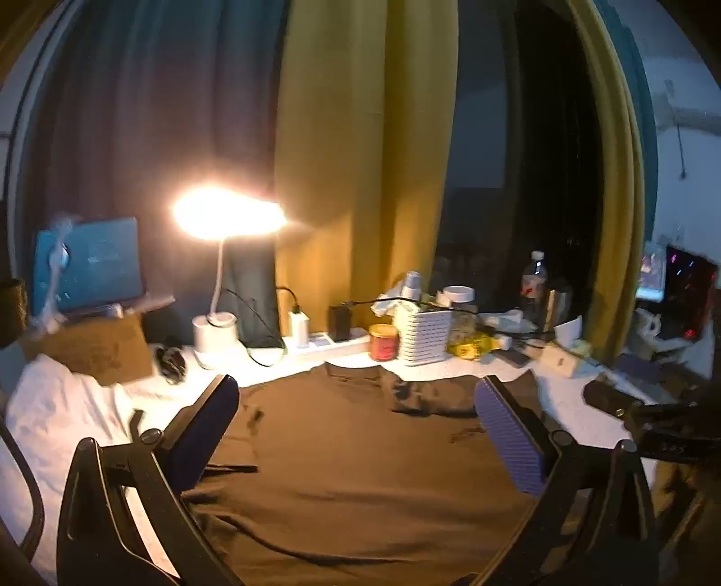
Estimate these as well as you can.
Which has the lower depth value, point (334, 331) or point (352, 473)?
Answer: point (352, 473)
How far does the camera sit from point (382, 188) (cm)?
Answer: 54.4 centimeters
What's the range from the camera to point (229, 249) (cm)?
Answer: 46.4 centimeters
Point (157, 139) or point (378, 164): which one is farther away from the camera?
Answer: point (378, 164)
